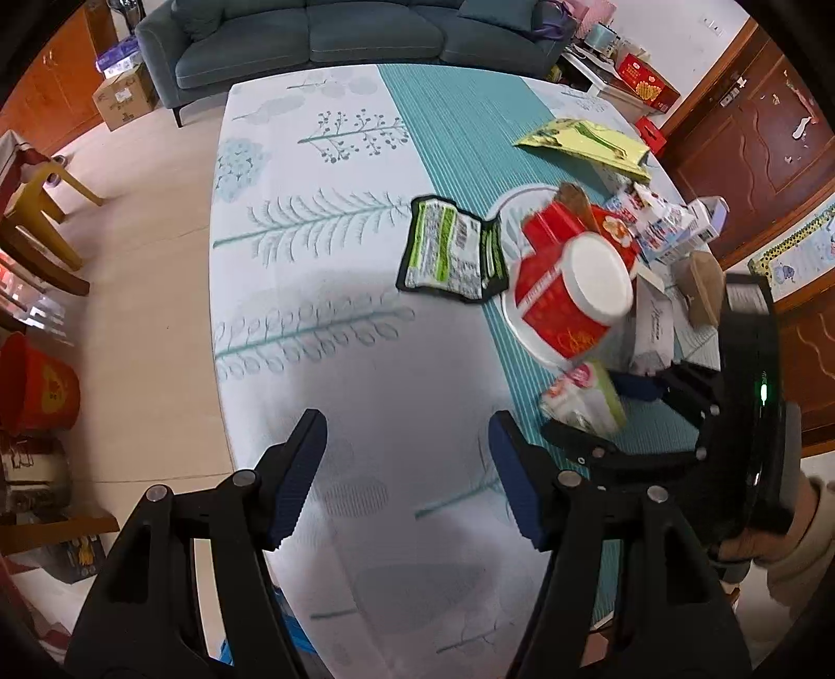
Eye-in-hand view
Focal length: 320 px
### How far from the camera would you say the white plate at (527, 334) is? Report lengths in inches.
8.5 in.

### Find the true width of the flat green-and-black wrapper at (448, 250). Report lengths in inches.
3.0 in.

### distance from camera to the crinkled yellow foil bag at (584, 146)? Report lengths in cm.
25.2 cm.

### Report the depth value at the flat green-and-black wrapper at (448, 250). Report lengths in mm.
231 mm.

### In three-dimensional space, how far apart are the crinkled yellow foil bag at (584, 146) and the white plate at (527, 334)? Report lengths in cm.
21.4 cm.

